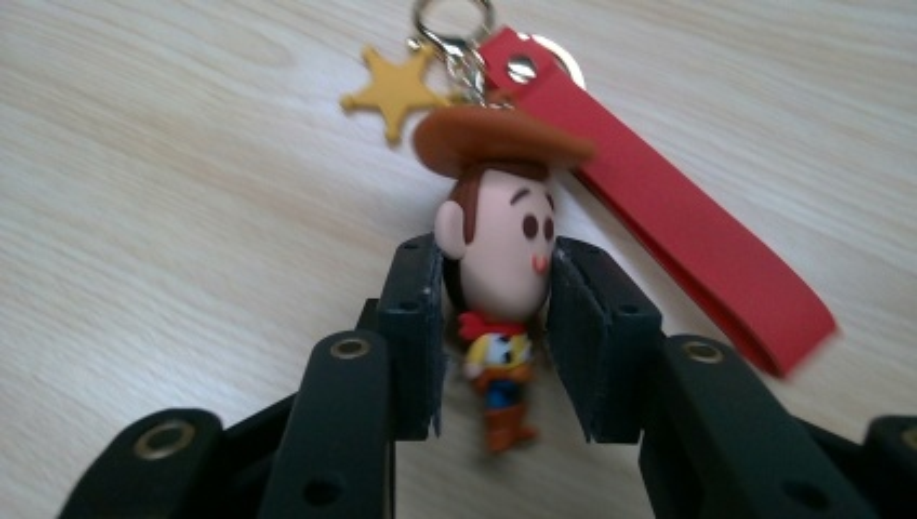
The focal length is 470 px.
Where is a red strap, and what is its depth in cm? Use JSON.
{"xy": [762, 305], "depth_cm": 10.7}
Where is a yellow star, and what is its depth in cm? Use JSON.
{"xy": [396, 94], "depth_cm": 12.9}
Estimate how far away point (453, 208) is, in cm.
8.8
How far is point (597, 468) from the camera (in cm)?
10.4
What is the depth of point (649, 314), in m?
0.070
